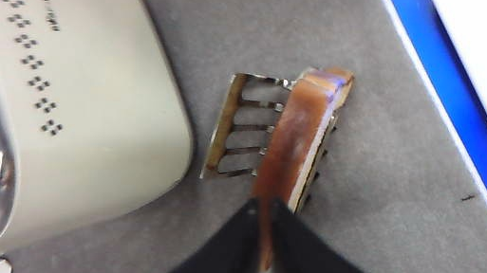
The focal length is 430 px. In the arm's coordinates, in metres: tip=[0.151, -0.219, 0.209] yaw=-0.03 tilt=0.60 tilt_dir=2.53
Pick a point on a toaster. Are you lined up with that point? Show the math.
Toaster: pixel (72, 126)
Spot straight below the gripper: (412, 155)
Gap right in the picture ~ -0.166 m
Gap up in the picture ~ 0.024 m
Picture right, in the arm's axes = (cos(yaw), sin(yaw)) = (cos(-0.03), sin(-0.03)) = (1.000, -0.030)
Picture up, in the arm's axes = (-sin(yaw), cos(yaw)) = (0.030, 1.000)
Move = gap right * picture right + gap up * picture up = -0.166 * (1.000, -0.030) + 0.024 * (0.030, 1.000) = (-0.165, 0.029) m
Target = tip + move = (0.151, -0.219) + (-0.165, 0.029) = (-0.014, -0.190) m
Length of the move = sqrt((-0.165)**2 + 0.029**2) = 0.168 m
Lined up (within 0.02 m)? 0.168 >= 0.02, so no
